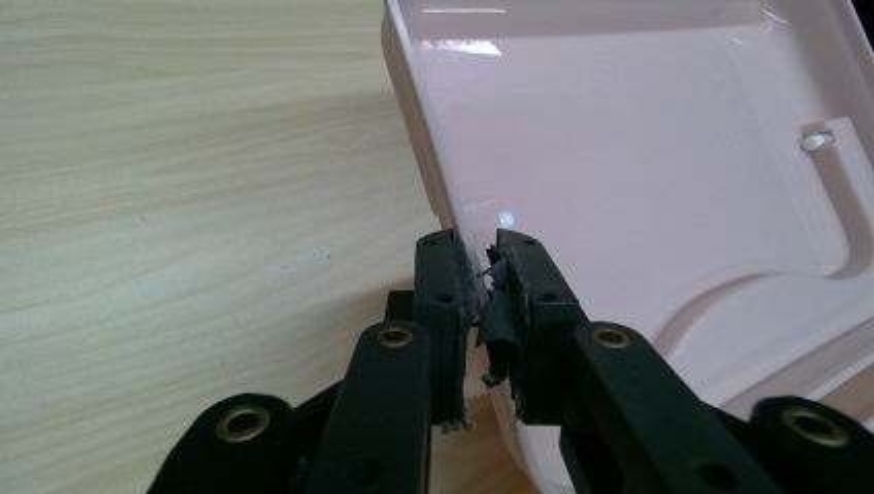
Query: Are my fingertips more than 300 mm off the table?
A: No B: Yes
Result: A
